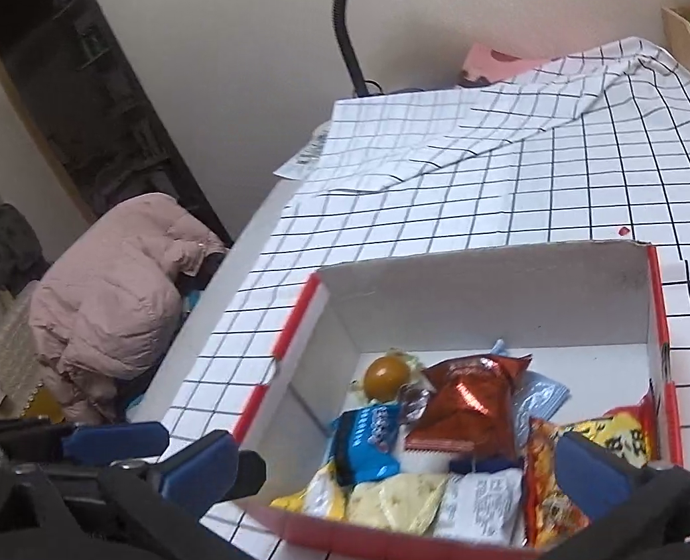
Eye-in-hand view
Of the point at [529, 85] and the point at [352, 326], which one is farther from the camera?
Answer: point at [529, 85]
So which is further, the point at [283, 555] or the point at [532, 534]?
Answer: point at [283, 555]
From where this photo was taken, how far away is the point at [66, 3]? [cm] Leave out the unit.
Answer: 242.4
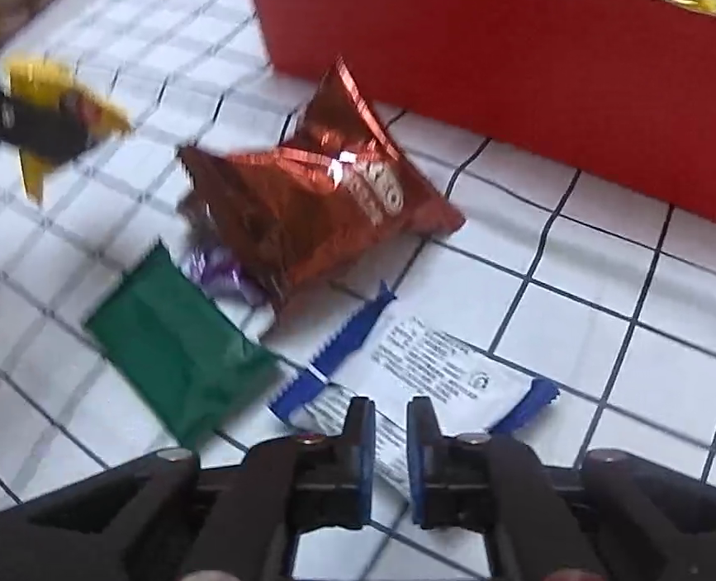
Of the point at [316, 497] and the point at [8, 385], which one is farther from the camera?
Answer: point at [8, 385]
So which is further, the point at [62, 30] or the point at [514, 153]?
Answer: point at [62, 30]
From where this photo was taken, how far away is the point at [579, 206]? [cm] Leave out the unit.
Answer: 25.8
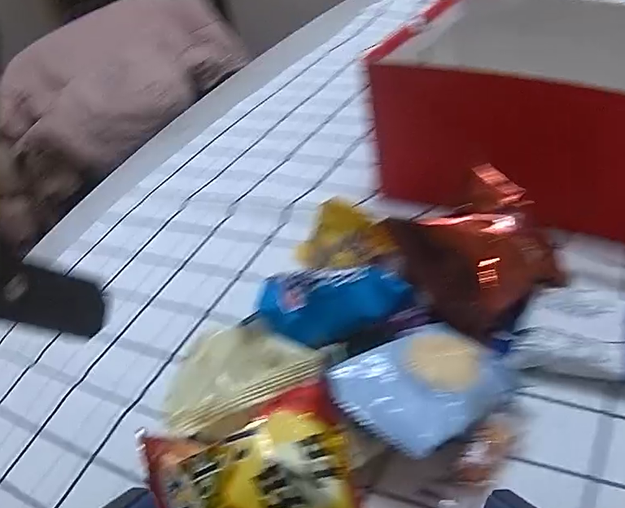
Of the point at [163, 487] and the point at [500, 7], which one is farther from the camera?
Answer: point at [500, 7]
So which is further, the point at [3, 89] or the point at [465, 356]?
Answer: point at [3, 89]
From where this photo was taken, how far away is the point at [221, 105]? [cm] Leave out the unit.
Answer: 64.7
